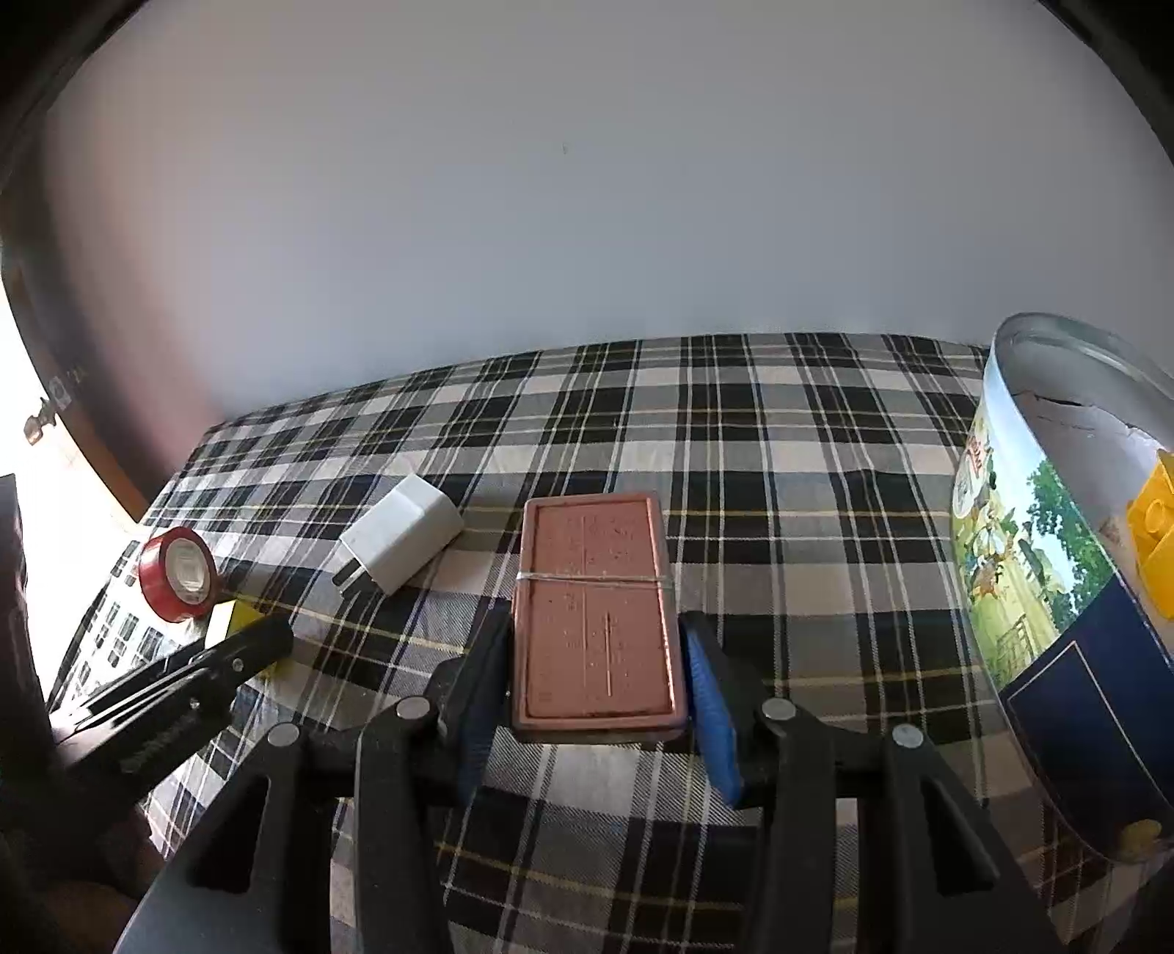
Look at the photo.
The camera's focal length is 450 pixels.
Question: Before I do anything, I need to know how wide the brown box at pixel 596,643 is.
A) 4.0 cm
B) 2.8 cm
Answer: A

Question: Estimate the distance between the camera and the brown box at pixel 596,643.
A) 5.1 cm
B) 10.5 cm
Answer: B

